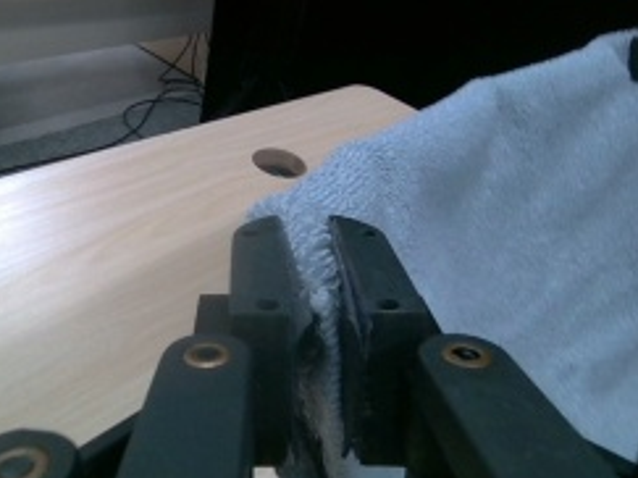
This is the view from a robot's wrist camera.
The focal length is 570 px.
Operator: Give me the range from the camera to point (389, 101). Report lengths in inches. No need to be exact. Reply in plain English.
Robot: Point (389, 101) has a depth from the camera of 27 in.
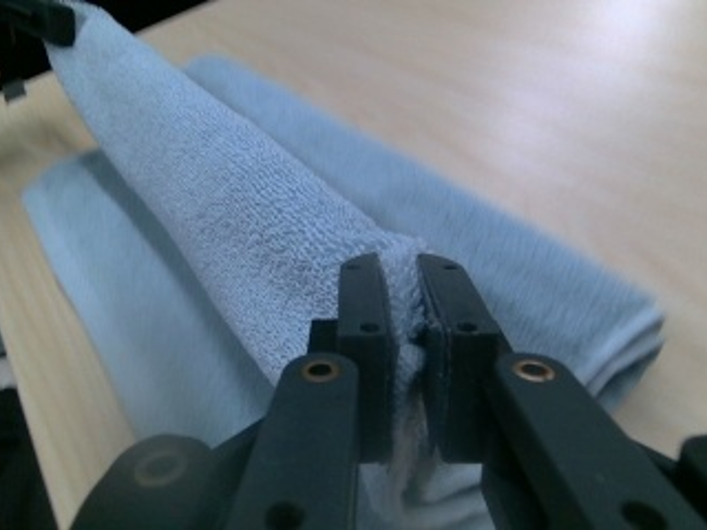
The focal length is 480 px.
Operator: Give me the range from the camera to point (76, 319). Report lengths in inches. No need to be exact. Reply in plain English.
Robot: Point (76, 319) has a depth from the camera of 10 in.
